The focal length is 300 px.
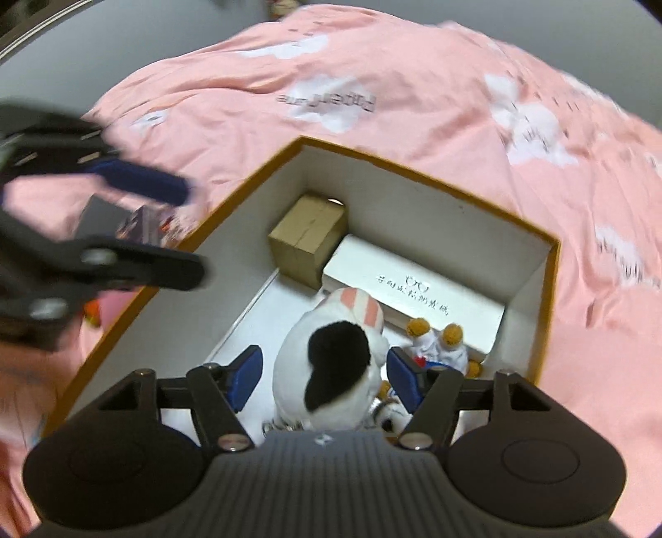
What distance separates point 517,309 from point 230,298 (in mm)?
231

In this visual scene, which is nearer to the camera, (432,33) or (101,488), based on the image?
(101,488)

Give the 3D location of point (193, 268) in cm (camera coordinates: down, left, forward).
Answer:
(-0.4, 5.1, 11.2)

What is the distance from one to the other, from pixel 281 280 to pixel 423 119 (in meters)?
0.273

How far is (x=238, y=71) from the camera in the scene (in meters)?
0.447

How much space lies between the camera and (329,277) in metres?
0.264

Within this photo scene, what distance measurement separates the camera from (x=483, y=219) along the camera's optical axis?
0.645 ft

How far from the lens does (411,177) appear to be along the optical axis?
0.208 m

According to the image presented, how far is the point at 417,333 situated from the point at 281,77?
0.479 meters

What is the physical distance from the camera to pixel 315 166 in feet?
0.814

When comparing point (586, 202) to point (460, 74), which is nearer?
point (586, 202)

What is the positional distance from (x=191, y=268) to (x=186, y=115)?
0.411 m

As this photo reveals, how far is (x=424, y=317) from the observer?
9.33 inches

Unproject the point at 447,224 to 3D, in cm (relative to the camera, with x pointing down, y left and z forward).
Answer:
(-4.0, -9.2, 22.0)

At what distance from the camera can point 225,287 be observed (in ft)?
0.783

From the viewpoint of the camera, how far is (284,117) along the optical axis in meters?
0.425

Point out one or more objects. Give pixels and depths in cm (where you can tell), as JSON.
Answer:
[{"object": "orange-rimmed white box", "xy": [418, 200], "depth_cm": 22.0}, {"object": "dark packet", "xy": [137, 219], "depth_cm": 26.7}, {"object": "small cardboard carton", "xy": [308, 232], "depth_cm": 25.4}, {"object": "duvet", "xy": [414, 83], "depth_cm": 35.7}, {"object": "white glasses case", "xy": [414, 282]}]

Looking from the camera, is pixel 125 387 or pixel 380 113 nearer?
pixel 125 387
